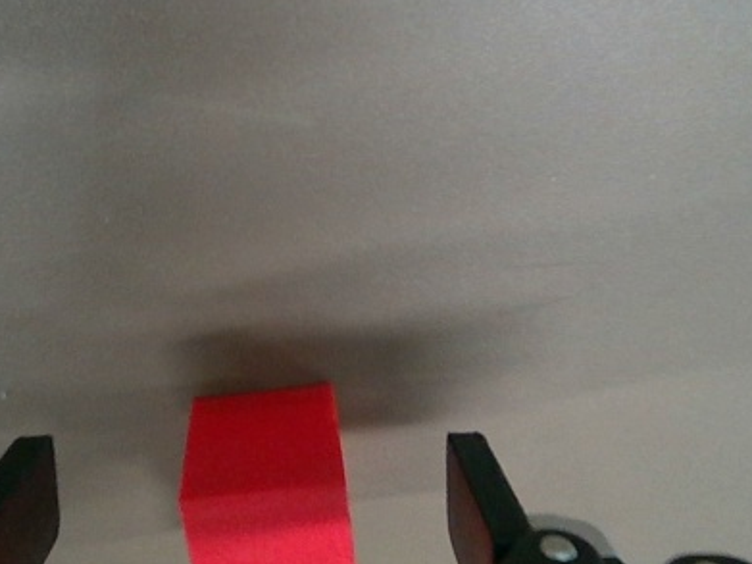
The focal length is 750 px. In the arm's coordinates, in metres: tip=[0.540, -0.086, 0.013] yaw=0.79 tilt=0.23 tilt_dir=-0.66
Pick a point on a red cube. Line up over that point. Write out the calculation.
Red cube: at (264, 484)
Going straight down, the gripper lands at: (251, 455)
Error right in the image ≈ 0.002 m
Error up in the image ≈ 0.001 m
Image right, in the arm's axes = (cos(yaw), sin(yaw)) = (cos(0.79), sin(0.79)) = (0.704, 0.710)
Image up, in the arm's axes = (-sin(yaw), cos(yaw)) = (-0.710, 0.704)
Move = error right * image right + error up * image up = 0.002 * (0.704, 0.710) + 0.001 * (-0.710, 0.704) = (0.001, 0.002) m
Goal = tip + move = (0.540, -0.086) + (0.001, 0.002) = (0.541, -0.084) m
Distance to move = sqrt(0.001^2 + 0.002^2) = 0.002 m
Already lined up (within 0.02 m)? 0.002 < 0.02, so yes
